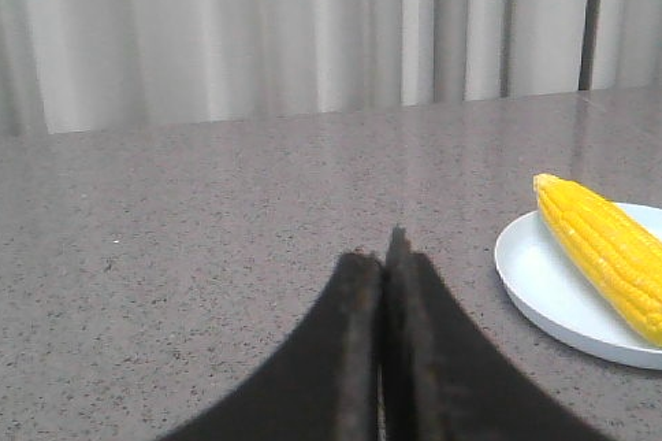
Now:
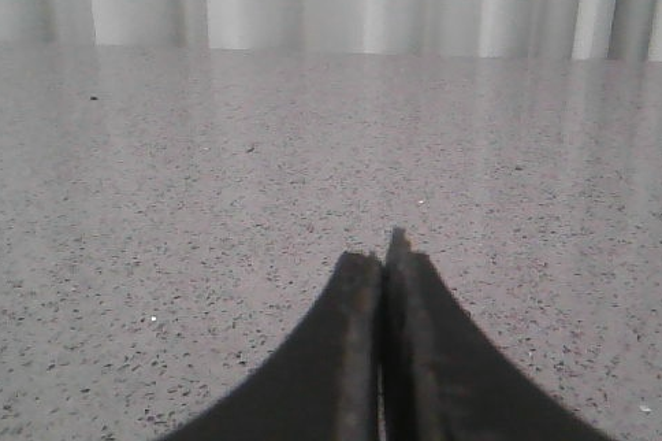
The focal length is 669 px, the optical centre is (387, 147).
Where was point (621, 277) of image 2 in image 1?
hidden
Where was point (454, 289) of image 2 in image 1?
hidden
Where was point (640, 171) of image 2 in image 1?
[457, 236]
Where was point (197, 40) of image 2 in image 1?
[34, 123]
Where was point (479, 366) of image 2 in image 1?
on the gripper
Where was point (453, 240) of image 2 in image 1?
hidden
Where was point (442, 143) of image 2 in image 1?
[290, 228]
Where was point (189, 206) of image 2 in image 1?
[57, 347]
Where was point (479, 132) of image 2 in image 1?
[323, 209]
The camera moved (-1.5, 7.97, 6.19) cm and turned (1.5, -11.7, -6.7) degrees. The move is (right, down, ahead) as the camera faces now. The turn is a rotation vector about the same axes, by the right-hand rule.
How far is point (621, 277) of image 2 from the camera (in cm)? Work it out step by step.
Match in image 1: hidden, so can't triangulate
Depth by eye ≈ 31.5 cm
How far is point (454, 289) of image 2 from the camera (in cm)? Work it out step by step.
Match in image 1: hidden, so can't triangulate
Depth by eye ≈ 31.3 cm
